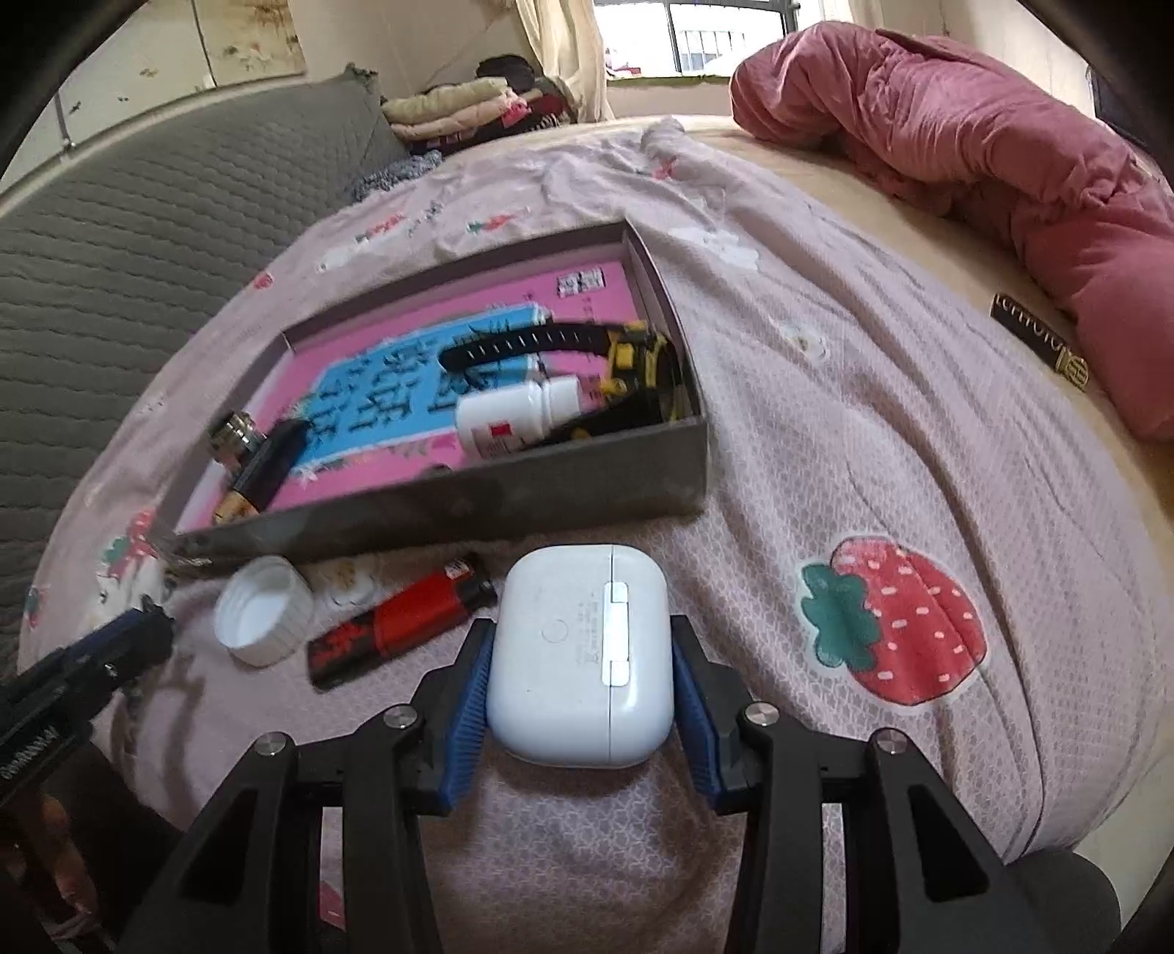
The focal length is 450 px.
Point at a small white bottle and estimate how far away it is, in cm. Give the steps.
Pixel: (507, 419)
Opposite edges: (457, 430), (580, 403)
Apparent size = √((580 − 457)² + (430 − 403)²) = 126 px
Physical size ≈ 4.6 cm
Depth = focal length × physical size / apparent size = 450 × 4.6 / 126 = 16.4 cm
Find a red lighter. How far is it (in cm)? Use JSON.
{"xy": [450, 594], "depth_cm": 15.0}
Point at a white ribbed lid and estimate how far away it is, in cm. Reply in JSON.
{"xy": [266, 607], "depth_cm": 16.5}
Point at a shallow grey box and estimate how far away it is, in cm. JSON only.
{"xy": [650, 472], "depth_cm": 14.0}
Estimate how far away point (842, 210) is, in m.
0.365
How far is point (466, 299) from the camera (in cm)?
29.3
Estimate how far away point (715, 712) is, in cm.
7.9
